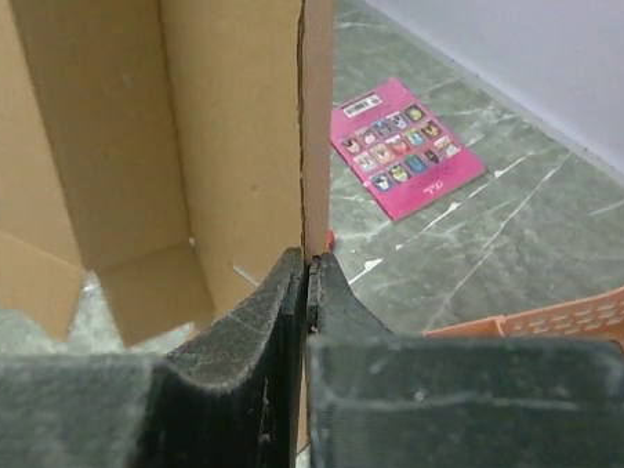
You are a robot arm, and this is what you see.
The point at (196, 6) or the point at (365, 254), which one's closer?
=> point at (196, 6)
Does the point at (181, 118) or the point at (488, 35) sit farther from the camera?
=> point at (488, 35)
Give me the range from the camera to the point at (609, 102). Answer in metres. Leave out the unit.
=> 0.576
How far does the point at (209, 4) lie from the point of view of this shot (metres)? Leave out the unit.
=> 0.185
Can you tell how far the point at (245, 206) is from the camera (metres)? Leave out the unit.
=> 0.224
If you stretched a string from the point at (488, 35) straight to the point at (181, 118), how long would it be (metres)? Leave out the unit.
=> 0.578
